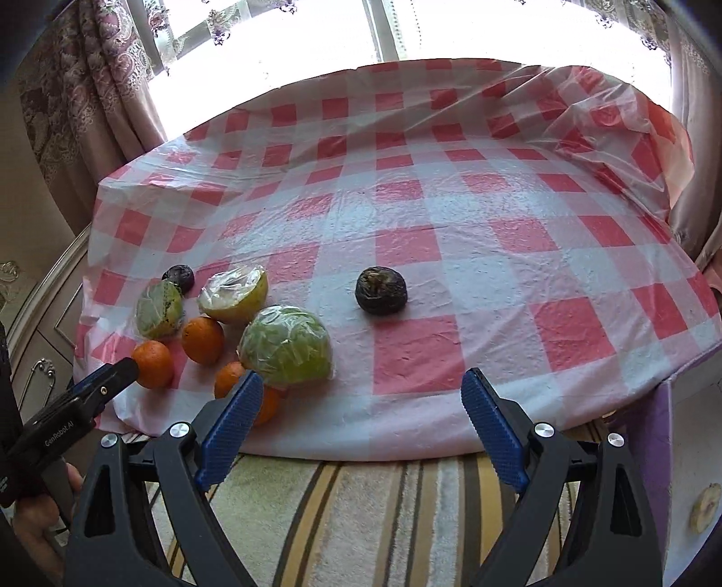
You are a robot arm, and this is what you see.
**Question:** How far off is the spot at pixel 350,537 from whoever took this picture?
**Answer:** 3.6 inches.

**Question:** How far off is the dark fruit at 381,290 from whoever took this picture?
**Answer:** 7.4 inches.

**Question:** How far off is the spot at pixel 360,153 from whoever took this picture?
**Answer:** 18.0 inches.

**Question:** How far off is the spot at pixel 327,122 from whoever took this picture?
**Answer:** 18.8 inches.

**Question:** How far off is the spot at pixel 298,215 from whoever took this picture?
**Answer:** 13.0 inches.

**Question:** How far off is the spot at pixel 593,342 from whoever took this picture?
**Answer:** 5.5 inches.

**Question:** Is the spot at pixel 298,146 nearer to the camera than the spot at pixel 241,392, or the other way round?
**Answer:** The spot at pixel 241,392.

